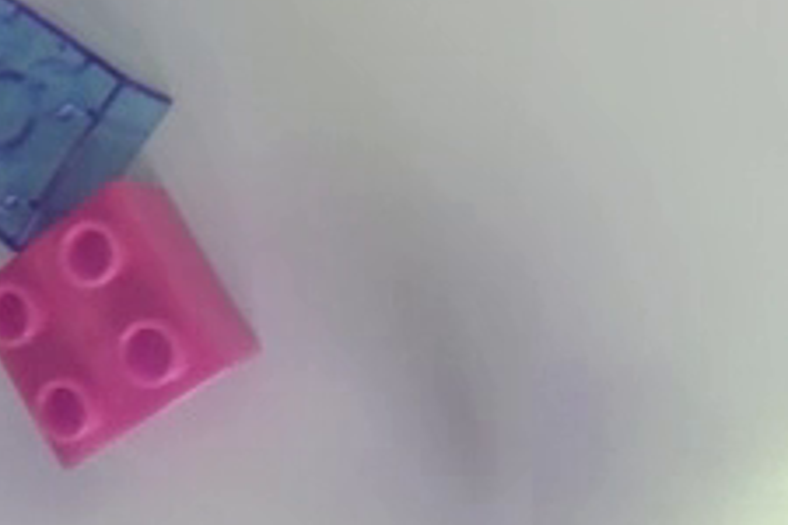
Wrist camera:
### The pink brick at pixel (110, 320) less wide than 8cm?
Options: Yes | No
Yes

